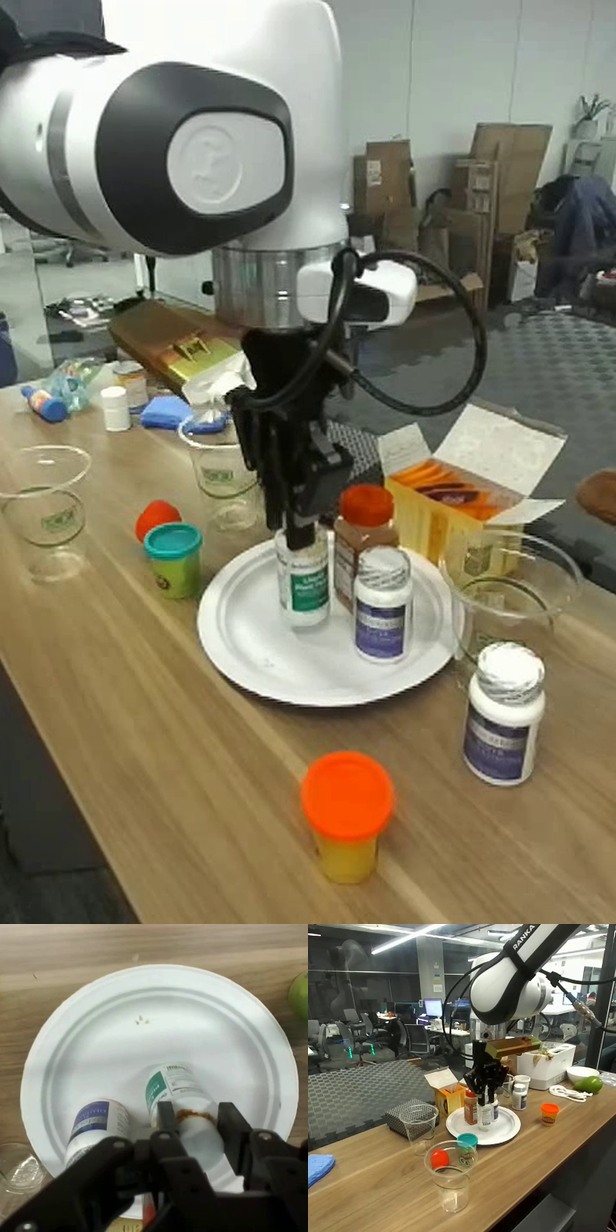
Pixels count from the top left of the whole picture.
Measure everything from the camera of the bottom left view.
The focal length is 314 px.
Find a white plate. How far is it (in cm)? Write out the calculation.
Pixel: (165, 1039)
Opposite edges: (21, 1083), (286, 1040)
Apparent span = √((286 − 21)² + (1083 − 1040)²) = 268 px
True span ≈ 20.2 cm
Distance from the camera = focal length × true span ÷ apparent span = 314 × 20.2 ÷ 268 = 23.7 cm
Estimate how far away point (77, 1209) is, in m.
0.09
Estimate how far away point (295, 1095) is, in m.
0.25
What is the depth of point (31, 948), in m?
0.23
